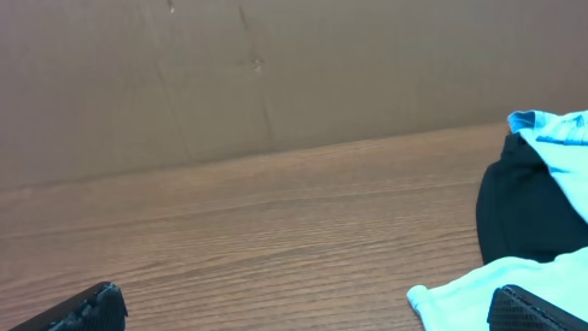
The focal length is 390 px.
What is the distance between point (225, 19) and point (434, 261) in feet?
1.43

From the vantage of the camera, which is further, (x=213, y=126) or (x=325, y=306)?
(x=213, y=126)

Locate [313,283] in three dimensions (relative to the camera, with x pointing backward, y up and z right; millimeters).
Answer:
(-362, -109, 19)

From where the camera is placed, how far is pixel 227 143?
2.165ft

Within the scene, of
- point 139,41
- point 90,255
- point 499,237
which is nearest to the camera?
point 499,237

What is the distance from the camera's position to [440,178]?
1.572 ft

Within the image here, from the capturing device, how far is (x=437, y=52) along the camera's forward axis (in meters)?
0.58

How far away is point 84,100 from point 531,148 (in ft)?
2.15

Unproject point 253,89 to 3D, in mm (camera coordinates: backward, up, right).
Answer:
(-617, 119, -63)

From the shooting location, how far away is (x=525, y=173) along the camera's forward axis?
43.3 centimetres

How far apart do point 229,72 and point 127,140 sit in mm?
216

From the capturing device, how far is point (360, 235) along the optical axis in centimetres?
41.1

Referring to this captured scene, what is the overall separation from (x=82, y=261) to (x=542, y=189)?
20.71 inches

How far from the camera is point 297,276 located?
0.38m

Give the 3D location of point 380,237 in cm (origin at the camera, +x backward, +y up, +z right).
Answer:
(-40.1, -7.4, 8.9)

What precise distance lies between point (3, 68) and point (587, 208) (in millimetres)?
804

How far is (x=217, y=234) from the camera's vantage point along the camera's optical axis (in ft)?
1.53

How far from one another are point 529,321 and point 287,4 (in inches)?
21.66

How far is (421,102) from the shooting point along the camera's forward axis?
24.05 inches

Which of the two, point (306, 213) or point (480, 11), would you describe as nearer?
point (306, 213)

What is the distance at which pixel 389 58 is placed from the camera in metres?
0.58

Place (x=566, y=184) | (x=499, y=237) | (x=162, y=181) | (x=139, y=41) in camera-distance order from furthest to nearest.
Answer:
(x=162, y=181) → (x=139, y=41) → (x=566, y=184) → (x=499, y=237)

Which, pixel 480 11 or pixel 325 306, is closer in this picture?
pixel 325 306
